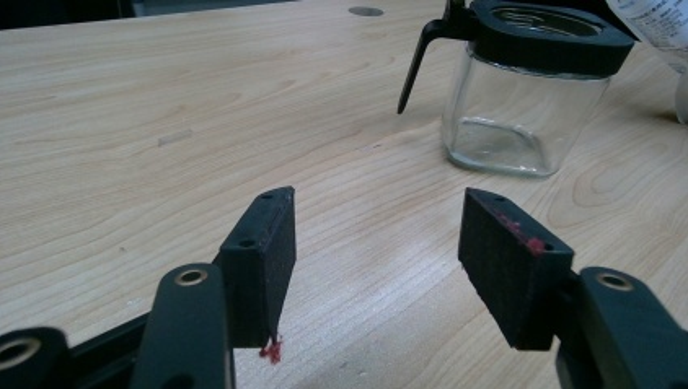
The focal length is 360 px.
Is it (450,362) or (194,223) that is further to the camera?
(194,223)

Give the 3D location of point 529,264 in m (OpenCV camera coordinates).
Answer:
(0.037, 0.014, 0.070)

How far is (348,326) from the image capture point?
13.8 centimetres

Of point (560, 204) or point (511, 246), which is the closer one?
point (511, 246)

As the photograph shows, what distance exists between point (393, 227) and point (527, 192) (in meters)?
0.089

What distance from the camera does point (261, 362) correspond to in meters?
0.126

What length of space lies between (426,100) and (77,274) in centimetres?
25.6

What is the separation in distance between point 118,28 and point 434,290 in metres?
0.416

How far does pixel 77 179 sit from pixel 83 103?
94 millimetres

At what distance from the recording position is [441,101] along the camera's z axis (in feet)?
0.958

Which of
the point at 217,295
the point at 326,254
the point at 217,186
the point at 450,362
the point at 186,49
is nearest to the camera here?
the point at 217,295

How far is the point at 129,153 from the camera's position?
21.2 cm

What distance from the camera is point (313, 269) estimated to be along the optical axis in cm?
15.7

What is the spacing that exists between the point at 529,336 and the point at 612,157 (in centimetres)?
23.1

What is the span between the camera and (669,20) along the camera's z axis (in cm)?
24.5

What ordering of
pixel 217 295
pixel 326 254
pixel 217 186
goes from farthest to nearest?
pixel 217 186 → pixel 326 254 → pixel 217 295

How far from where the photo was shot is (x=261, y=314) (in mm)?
73

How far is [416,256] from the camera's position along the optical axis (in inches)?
6.55

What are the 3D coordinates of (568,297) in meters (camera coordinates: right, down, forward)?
(0.043, 0.020, 0.067)

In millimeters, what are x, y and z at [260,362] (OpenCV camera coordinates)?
(-30, 60, 125)

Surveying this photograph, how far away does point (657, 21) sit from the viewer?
24.7cm

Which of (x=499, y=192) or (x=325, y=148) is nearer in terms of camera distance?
(x=499, y=192)
